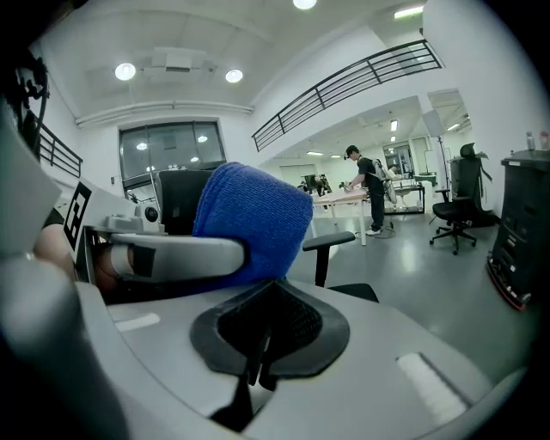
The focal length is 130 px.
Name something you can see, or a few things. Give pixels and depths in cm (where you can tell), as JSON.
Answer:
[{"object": "blue cloth", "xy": [252, 226]}, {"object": "armrest", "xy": [331, 241], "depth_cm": 55.7}]

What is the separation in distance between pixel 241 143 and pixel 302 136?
2496 millimetres

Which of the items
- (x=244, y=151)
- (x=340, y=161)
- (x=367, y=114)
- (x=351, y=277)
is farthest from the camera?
(x=340, y=161)

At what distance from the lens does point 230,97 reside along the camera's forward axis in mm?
3674

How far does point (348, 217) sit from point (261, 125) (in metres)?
4.482

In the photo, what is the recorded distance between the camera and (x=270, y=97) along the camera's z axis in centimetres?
375.7

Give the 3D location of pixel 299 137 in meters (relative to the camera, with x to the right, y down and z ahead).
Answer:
(0.704, -2.231, 3.460)

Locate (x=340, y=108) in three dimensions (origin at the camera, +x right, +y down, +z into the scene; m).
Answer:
(1.555, -2.511, 2.396)

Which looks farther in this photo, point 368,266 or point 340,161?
point 340,161

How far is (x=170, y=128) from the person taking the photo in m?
3.235

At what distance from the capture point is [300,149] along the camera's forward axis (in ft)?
14.665

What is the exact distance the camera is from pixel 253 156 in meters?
4.957

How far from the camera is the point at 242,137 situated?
466.9cm

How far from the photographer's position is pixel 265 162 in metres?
5.010

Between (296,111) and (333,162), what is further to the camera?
(333,162)

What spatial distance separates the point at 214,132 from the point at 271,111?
231.8cm

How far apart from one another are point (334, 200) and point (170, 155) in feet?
15.843

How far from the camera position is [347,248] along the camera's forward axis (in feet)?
5.967
